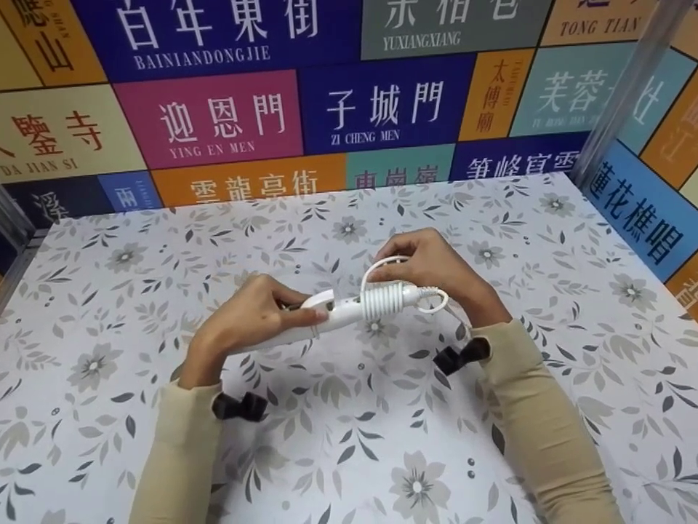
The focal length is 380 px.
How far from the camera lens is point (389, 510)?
0.43m

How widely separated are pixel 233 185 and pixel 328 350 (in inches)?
16.80

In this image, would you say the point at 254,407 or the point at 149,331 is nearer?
the point at 254,407

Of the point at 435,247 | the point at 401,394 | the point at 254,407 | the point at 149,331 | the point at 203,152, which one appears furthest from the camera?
the point at 203,152

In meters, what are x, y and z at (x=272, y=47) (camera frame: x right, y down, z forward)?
(-0.124, -0.345, 0.617)

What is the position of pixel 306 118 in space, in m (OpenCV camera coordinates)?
(-0.080, -0.267, 0.719)

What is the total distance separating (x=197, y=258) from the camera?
2.301ft

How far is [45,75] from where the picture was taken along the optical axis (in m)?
0.60

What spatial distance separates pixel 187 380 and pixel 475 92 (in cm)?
68.7

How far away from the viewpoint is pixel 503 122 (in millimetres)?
788

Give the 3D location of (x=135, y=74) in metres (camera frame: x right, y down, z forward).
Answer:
(-0.352, -0.307, 0.616)

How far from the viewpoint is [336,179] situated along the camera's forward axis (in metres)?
0.82

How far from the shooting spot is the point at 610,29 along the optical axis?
26.93 inches

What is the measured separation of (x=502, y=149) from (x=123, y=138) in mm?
757

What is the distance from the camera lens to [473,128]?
78.5 cm

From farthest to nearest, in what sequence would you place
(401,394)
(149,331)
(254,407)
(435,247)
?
(149,331)
(401,394)
(435,247)
(254,407)

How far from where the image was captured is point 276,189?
2.670ft

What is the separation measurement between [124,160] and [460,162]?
2.242ft

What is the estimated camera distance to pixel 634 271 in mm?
693

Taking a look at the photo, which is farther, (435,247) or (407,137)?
(407,137)

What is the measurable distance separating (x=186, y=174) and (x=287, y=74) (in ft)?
0.94

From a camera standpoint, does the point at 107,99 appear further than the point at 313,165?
No

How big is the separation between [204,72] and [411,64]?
0.35 metres
